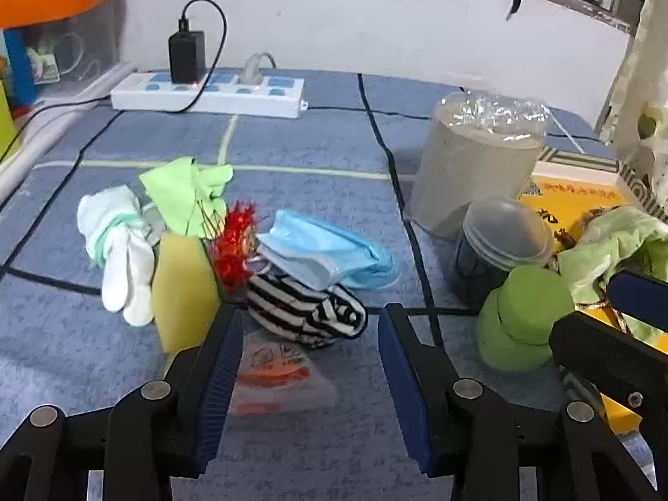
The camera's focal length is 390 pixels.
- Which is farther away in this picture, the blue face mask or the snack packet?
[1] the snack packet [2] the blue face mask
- [2]
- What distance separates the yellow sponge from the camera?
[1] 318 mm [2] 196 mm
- [2]
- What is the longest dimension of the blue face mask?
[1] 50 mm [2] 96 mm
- [2]
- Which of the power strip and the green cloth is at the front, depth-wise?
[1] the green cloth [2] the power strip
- [1]
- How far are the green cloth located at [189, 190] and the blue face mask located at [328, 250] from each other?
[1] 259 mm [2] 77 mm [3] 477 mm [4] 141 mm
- [4]
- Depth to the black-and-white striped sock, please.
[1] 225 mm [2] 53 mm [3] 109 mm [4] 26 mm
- [1]
